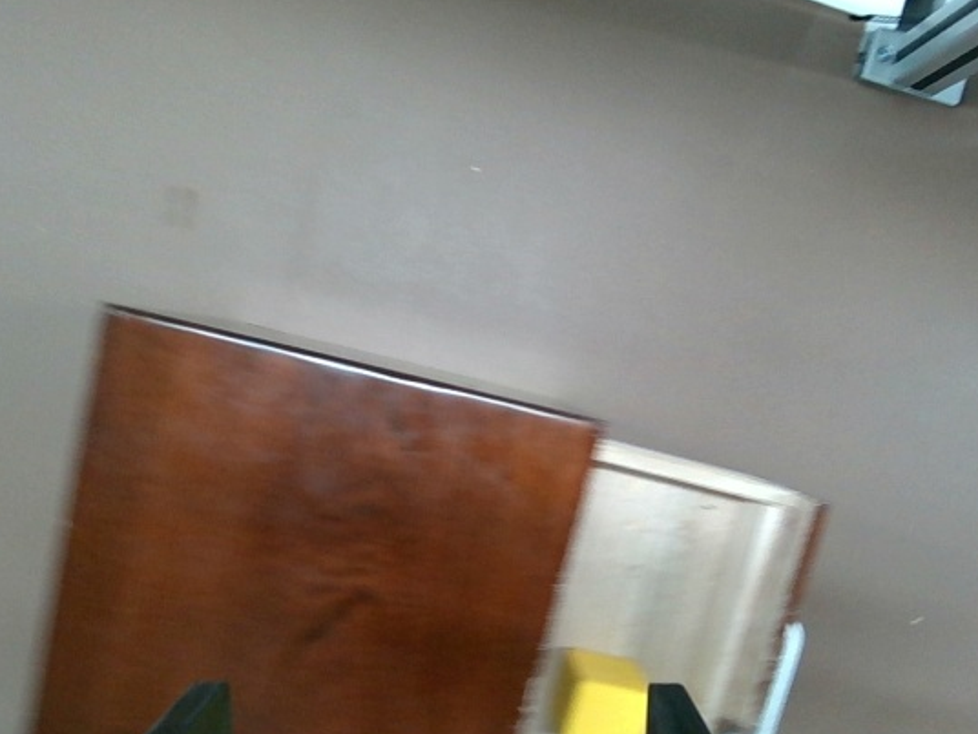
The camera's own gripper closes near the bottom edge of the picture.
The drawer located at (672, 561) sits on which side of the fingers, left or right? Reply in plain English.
Right, judging by the image.

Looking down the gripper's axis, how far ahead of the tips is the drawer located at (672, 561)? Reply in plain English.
Something like 12.0 in.

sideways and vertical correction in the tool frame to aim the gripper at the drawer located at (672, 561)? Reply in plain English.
Move 5.3 in to the right and 1.8 in down.

